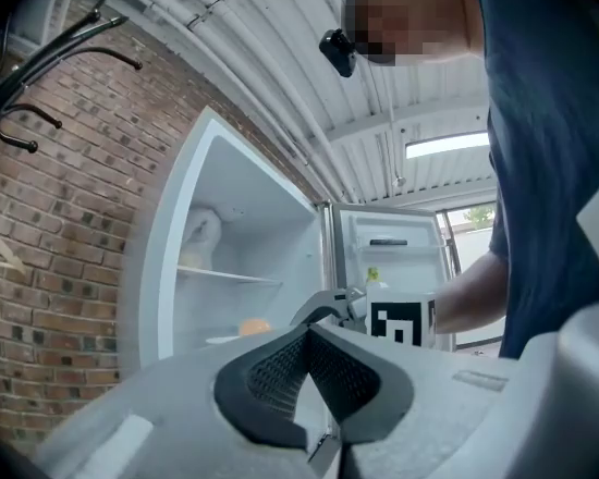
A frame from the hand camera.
[request] From the camera's point of view, is the spot at pixel x=429, y=286 more than 100 centimetres away? Return a boolean.
[reply] False
[request] From the camera's point of view, is the spot at pixel x=263, y=187 more than 20 centimetres away? Return a boolean.
[reply] True
[request] From the camera's point of view, is the spot at pixel x=270, y=248 more than 33 centimetres away? Return a boolean.
[reply] True
[request] From the camera's point of view, is the spot at pixel x=244, y=284 more than 100 centimetres away? Return a boolean.
[reply] False
